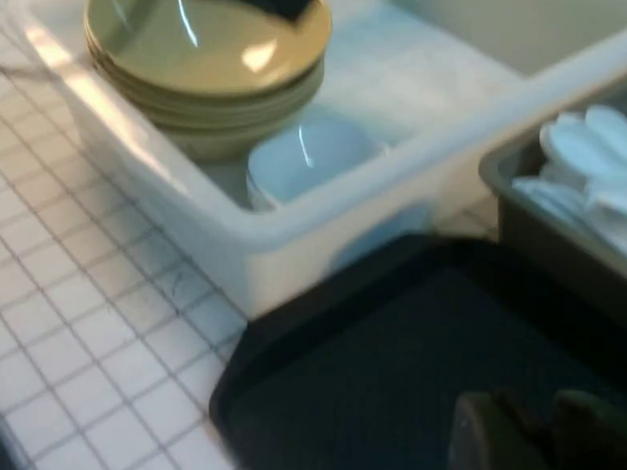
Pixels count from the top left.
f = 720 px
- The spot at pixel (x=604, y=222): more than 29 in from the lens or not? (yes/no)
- no
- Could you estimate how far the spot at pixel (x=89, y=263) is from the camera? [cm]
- 62.0 cm
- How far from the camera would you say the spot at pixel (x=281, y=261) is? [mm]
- 512 mm
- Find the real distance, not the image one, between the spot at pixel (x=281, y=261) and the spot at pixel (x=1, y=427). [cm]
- 24.1 cm
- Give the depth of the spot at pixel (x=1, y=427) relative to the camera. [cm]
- 51.6 cm
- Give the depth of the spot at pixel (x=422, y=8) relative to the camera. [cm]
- 85.9 cm
